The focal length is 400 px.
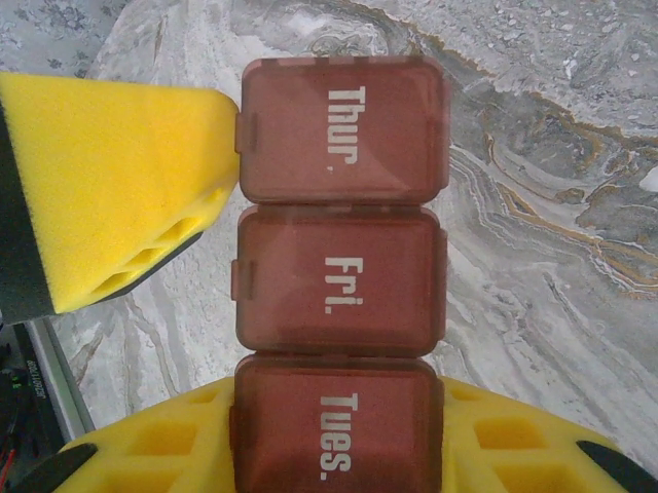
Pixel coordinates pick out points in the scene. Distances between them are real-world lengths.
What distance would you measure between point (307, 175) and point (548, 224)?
121 millimetres

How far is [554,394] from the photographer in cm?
14.1

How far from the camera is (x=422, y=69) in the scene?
2.96 inches

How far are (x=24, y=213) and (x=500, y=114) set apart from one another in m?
0.177

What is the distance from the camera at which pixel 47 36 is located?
463mm

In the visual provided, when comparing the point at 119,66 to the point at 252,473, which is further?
the point at 119,66

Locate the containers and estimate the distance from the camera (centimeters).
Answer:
(339, 298), 7.4 centimeters

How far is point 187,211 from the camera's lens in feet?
0.283

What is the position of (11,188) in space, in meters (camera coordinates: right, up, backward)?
(-0.066, 0.012, -0.082)

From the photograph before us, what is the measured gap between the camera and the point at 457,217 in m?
0.177

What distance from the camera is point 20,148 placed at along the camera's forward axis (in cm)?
8.1

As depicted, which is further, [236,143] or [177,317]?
[177,317]

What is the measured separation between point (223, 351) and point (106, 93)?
0.568ft

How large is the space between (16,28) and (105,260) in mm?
526

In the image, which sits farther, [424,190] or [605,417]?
[605,417]

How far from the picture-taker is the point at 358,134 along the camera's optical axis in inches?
2.93

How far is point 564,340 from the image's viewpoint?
143 mm

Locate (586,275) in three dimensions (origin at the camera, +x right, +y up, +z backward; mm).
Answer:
(93, -11, -145)
